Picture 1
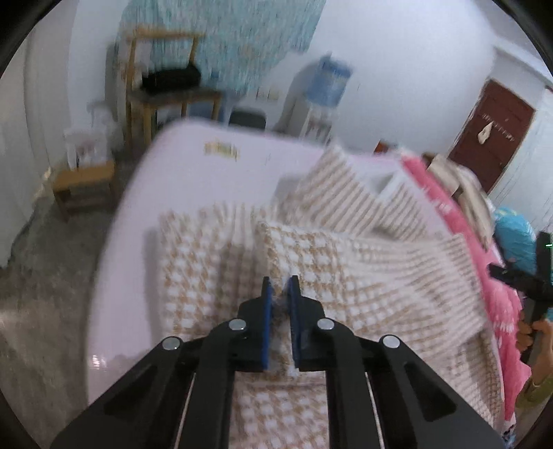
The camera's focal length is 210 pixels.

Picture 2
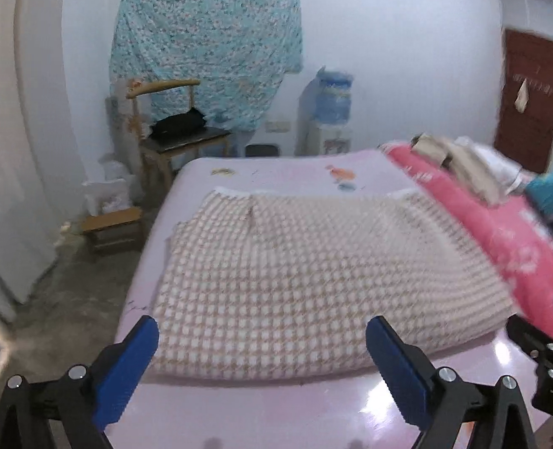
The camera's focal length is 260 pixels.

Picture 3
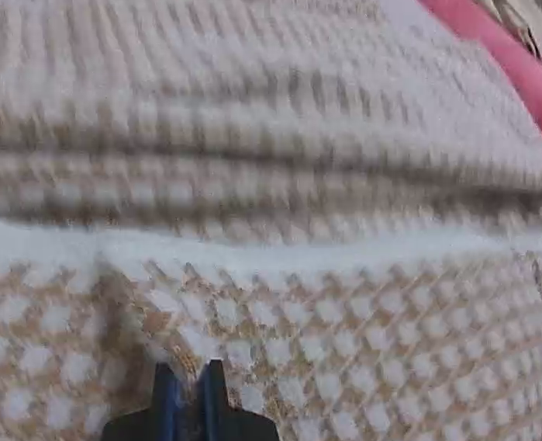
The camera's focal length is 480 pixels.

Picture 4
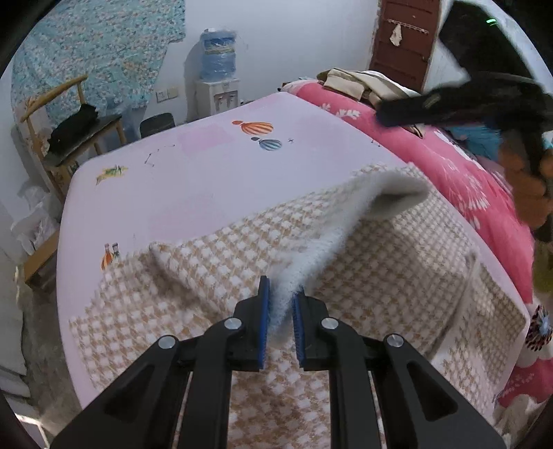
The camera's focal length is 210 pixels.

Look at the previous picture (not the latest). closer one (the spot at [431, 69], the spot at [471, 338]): the spot at [471, 338]
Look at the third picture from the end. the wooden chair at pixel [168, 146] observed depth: 1079 mm
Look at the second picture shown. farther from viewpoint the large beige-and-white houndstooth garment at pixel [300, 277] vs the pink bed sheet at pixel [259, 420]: the large beige-and-white houndstooth garment
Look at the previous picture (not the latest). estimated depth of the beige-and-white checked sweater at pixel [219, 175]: 187 mm
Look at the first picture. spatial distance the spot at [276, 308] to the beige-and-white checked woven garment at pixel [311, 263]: 50 mm
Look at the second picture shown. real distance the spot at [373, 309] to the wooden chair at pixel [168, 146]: 1119 mm
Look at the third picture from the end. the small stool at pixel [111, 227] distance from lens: 943 mm
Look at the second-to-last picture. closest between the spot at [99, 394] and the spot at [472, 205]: the spot at [99, 394]
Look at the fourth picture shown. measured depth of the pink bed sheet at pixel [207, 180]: 274 mm
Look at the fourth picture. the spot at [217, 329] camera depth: 72 mm
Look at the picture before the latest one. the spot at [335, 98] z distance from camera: 233 mm
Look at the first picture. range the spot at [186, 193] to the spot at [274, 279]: 160 mm
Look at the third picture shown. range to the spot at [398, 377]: 178 mm
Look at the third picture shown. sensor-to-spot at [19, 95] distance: 164 mm
